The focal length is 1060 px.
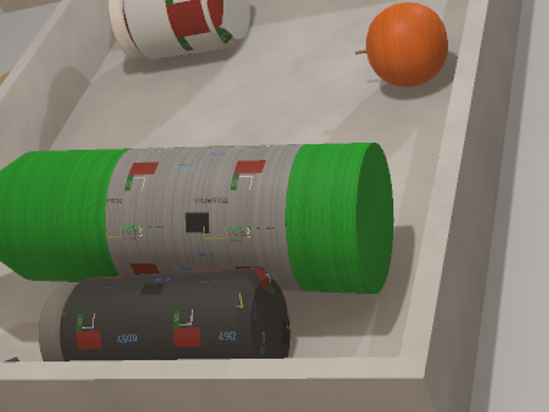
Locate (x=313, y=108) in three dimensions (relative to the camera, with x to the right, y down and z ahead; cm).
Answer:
(3.0, -7.5, 82.8)

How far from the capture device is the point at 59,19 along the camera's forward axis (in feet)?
3.099

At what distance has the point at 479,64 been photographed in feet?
2.220

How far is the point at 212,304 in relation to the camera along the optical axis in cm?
58.3

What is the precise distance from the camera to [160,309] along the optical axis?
1.950 ft

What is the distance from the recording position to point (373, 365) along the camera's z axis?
507 mm

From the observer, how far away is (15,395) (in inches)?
23.11

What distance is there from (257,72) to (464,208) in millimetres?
339

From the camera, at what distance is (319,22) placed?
3.055ft

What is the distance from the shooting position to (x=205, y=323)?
0.581m

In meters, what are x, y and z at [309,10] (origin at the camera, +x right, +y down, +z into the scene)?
(0.031, -0.174, 0.954)

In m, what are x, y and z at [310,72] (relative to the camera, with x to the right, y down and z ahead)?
(0.029, -0.108, 0.871)

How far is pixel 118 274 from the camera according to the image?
0.660 metres
